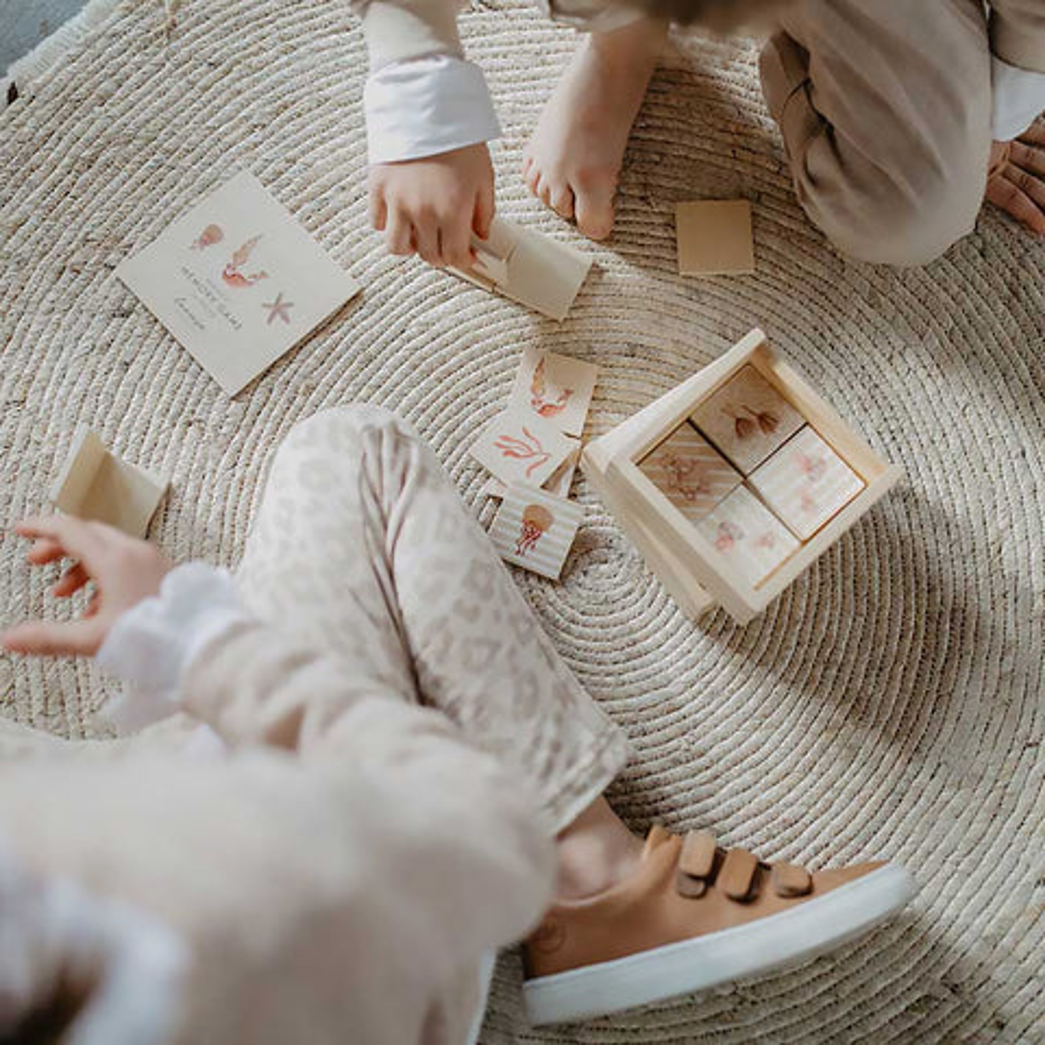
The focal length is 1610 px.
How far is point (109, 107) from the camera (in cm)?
92.8
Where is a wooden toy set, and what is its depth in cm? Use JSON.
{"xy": [736, 482], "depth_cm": 81.0}
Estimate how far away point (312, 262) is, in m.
0.917
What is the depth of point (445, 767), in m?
0.623
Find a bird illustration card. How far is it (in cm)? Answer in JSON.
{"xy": [238, 281], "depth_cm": 91.2}
